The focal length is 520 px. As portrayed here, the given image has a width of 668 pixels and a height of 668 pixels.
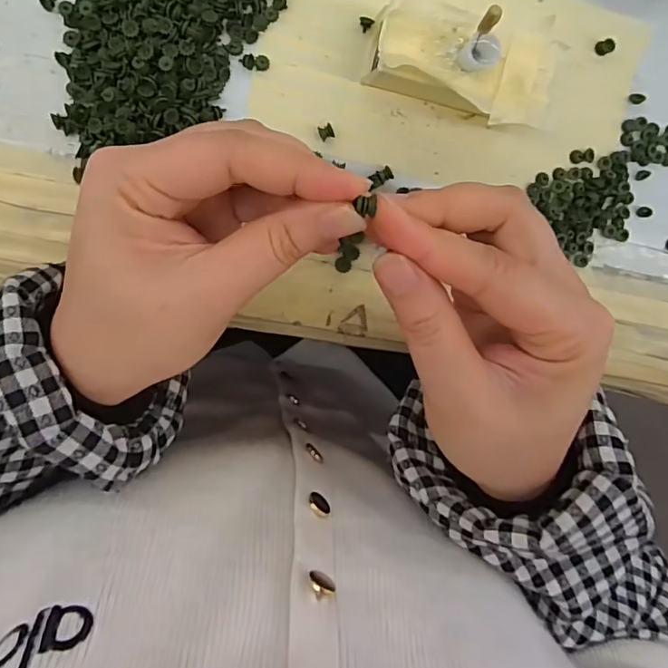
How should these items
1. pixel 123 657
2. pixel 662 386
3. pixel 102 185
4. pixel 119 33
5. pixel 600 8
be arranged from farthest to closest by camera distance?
pixel 662 386, pixel 600 8, pixel 119 33, pixel 123 657, pixel 102 185

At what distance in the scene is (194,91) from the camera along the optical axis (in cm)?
22.0

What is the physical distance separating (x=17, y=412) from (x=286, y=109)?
6.47 inches

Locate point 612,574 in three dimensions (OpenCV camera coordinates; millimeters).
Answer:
(118, 95, 252)

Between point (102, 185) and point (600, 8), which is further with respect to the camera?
point (600, 8)

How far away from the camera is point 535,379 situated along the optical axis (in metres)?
0.182

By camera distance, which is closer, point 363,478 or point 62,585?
point 62,585

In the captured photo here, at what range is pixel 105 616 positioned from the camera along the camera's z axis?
17.9 centimetres

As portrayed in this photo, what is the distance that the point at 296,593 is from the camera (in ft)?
0.675

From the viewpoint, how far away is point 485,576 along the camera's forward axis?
249mm

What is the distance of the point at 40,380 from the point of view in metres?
0.172

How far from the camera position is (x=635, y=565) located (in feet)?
1.054

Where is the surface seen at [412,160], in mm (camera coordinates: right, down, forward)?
(40, -90, 251)

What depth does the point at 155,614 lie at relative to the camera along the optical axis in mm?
187

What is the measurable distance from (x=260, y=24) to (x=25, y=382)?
0.177 m

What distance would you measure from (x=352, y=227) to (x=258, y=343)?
28.1 cm

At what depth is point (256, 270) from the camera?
168 millimetres

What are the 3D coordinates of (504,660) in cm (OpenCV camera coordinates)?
(6.1, 11.1, 22.2)

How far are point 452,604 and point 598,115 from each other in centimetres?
23.4

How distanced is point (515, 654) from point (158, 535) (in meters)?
0.139

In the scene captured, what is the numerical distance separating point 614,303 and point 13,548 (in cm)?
29.0

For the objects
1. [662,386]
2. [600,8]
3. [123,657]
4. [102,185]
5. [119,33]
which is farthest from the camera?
[662,386]

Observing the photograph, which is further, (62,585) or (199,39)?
(199,39)
